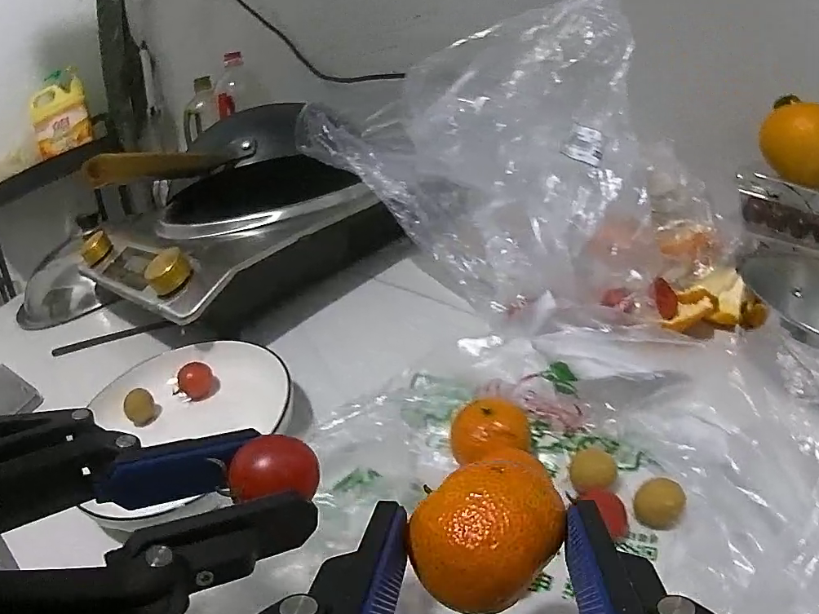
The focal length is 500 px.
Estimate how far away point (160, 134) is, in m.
0.868
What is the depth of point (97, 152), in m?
0.784
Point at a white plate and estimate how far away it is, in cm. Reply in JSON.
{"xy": [254, 386], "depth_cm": 33.2}
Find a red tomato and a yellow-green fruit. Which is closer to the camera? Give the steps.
Red tomato: pixel (267, 464), depth ≈ 13.3 cm
Yellow-green fruit: pixel (661, 501), depth ≈ 24.0 cm
Compare the depths: 13.3 < 24.0
Closer to the camera: red tomato
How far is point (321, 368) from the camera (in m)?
0.375
